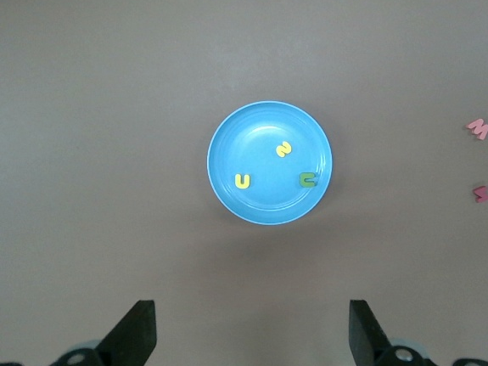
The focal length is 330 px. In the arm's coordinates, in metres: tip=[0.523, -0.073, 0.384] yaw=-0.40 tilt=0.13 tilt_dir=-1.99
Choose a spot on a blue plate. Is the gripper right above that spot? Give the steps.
Blue plate: pixel (269, 162)
Going straight down, the gripper lands at: (268, 171)
Error right in the image ≈ 0.003 m
Error up in the image ≈ 0.014 m
Image right, in the arm's axes = (cos(yaw), sin(yaw)) = (cos(-0.40), sin(-0.40)) = (0.921, -0.389)
Image up, in the arm's axes = (-sin(yaw), cos(yaw)) = (0.389, 0.921)
Move = error right × image right + error up × image up = 0.003 × (0.921, -0.389) + 0.014 × (0.389, 0.921) = (0.008, 0.012) m
Goal = tip + move = (0.523, -0.073) + (0.008, 0.012) = (0.531, -0.061) m
Distance to move = √(0.008² + 0.012²) = 0.014 m
Lined up (within 0.02 m)? 0.014 < 0.02, so yes
